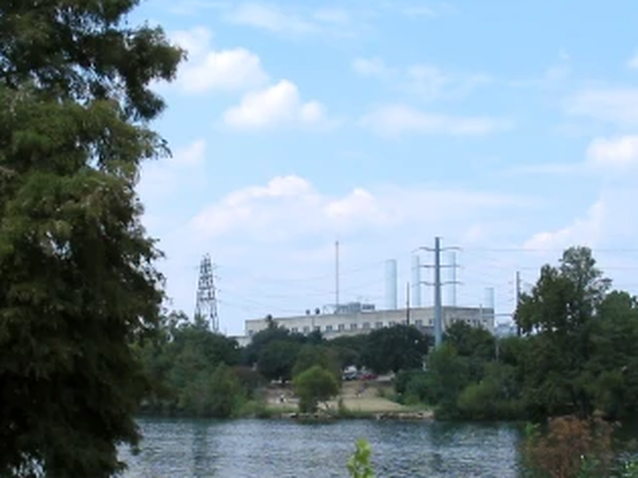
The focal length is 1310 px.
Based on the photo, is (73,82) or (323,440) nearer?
(73,82)

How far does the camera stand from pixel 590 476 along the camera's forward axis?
14.2 m

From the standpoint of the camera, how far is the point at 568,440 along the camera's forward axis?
14.4 meters

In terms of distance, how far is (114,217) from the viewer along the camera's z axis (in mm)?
15925

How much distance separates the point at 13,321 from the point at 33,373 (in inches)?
51.2

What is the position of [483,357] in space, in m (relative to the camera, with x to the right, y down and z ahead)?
(6.76, 4.92, 54.53)

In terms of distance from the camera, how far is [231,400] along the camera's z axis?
171ft

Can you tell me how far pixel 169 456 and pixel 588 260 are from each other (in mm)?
21714

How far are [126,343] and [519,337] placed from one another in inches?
1169

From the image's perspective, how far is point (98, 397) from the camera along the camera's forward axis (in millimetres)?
17749

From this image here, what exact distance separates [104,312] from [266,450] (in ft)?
63.2

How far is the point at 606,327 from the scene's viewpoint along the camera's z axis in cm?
4101

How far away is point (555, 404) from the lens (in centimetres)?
4082

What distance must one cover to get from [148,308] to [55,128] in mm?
3055

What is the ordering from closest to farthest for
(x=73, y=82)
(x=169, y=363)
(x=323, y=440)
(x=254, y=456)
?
(x=73, y=82), (x=254, y=456), (x=323, y=440), (x=169, y=363)

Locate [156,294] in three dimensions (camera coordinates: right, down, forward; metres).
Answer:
(-2.27, 0.78, 18.21)

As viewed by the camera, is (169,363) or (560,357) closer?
(560,357)

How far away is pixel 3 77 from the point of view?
17.9 m

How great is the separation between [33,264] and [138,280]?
8.77 feet

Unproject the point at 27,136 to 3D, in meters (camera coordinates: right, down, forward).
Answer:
(-3.53, -1.24, 15.71)

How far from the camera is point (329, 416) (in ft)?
169

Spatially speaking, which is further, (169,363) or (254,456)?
(169,363)

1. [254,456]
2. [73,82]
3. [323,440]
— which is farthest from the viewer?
[323,440]
